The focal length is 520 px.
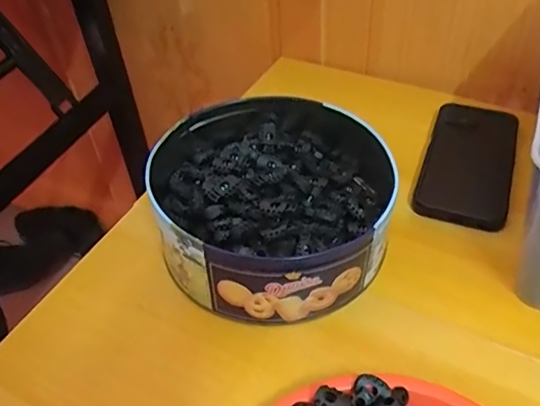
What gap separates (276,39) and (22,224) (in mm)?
722

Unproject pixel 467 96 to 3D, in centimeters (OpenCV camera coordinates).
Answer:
(22.4, -12.0, 59.3)

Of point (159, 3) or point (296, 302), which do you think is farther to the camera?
point (159, 3)

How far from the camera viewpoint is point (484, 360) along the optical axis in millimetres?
363

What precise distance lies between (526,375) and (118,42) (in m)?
0.580

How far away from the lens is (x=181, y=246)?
0.363 meters

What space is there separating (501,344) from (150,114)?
563 mm

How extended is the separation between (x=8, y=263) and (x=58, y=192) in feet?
0.694

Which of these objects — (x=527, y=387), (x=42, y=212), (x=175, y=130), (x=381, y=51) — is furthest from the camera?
(x=42, y=212)

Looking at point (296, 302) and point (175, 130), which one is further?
point (175, 130)

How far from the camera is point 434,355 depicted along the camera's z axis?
1.211ft

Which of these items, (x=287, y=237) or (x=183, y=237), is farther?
(x=287, y=237)

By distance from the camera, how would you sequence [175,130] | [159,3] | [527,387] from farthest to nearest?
[159,3]
[175,130]
[527,387]

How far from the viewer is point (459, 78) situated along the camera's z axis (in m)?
0.584

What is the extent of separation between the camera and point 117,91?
0.699 metres

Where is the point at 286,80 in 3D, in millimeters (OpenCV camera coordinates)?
(20, -147, 630)

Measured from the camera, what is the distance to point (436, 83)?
0.602m

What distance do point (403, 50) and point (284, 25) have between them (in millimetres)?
145

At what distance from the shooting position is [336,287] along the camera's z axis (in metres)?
0.368

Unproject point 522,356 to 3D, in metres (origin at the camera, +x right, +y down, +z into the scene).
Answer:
(0.174, 0.106, 0.361)

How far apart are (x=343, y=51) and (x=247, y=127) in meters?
0.200

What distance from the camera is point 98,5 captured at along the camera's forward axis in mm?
624

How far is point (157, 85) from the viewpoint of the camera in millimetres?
740
